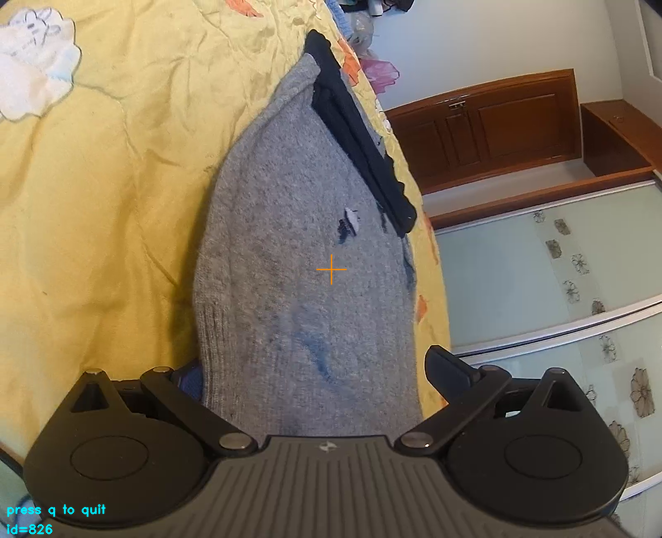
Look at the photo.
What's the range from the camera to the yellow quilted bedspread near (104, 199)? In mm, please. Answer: 100 mm.
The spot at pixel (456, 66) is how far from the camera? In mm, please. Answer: 1820 mm.
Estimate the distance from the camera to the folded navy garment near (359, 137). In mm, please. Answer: 413 mm.
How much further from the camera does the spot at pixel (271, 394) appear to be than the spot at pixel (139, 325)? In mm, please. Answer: 57 mm.
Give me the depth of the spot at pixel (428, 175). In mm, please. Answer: 2600 mm.
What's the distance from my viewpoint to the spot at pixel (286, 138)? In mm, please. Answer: 247 mm.
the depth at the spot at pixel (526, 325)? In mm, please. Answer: 1071 mm.
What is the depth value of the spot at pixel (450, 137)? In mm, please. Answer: 2260 mm.
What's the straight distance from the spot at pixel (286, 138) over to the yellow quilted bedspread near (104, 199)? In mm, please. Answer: 179 mm.
